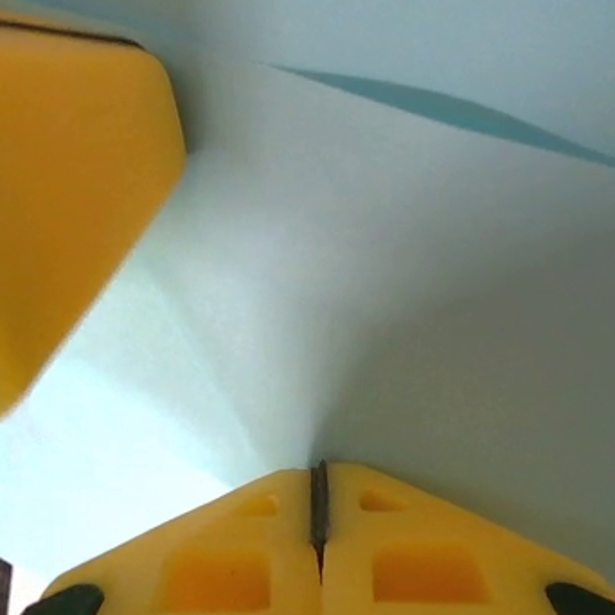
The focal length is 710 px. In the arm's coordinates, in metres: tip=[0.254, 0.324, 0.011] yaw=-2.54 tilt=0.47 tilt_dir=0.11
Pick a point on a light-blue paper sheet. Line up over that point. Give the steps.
Light-blue paper sheet: at (504, 63)
Where the gripper would land: (327, 499)
Error right in the picture: about 0.021 m
Error up in the picture: about 0.056 m
Picture right, in the arm's axes = (cos(yaw), sin(yaw)) = (cos(-2.54), sin(-2.54)) = (-0.824, -0.566)
Picture up, in the arm's axes = (-sin(yaw), cos(yaw)) = (0.566, -0.824)
Move = error right * picture right + error up * picture up = 0.021 * (-0.824, -0.566) + 0.056 * (0.566, -0.824) = (0.014, -0.058) m
New position = tip + move = (0.254, 0.324) + (0.014, -0.058) = (0.268, 0.266) m
Distance to move = sqrt(0.014^2 + (-0.058)^2) = 0.060 m
Lined up already (within 0.02 m)? 0.060 >= 0.02, so no
